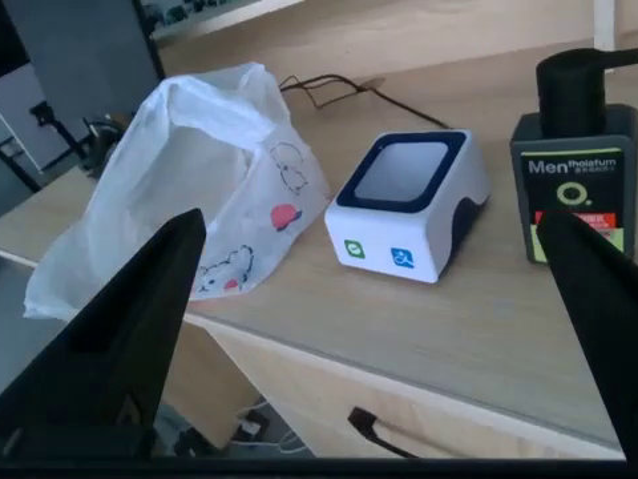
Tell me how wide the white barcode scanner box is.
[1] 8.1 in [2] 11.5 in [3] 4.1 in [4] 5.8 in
[3] 4.1 in
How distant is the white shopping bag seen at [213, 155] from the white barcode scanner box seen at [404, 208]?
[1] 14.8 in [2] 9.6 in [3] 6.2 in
[1] 14.8 in
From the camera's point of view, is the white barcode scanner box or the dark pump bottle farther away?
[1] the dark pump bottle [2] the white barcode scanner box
[2] the white barcode scanner box
